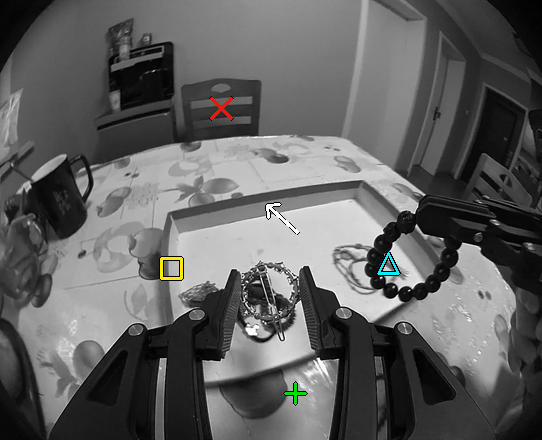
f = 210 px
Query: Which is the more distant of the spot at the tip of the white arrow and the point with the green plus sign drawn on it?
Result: the spot at the tip of the white arrow
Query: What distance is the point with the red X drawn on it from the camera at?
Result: 93.6 centimeters
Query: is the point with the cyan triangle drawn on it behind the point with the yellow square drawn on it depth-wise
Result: yes
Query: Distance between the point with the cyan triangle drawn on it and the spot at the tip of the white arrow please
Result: 17.6 centimeters
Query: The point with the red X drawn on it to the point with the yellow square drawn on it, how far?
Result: 99.3 centimeters
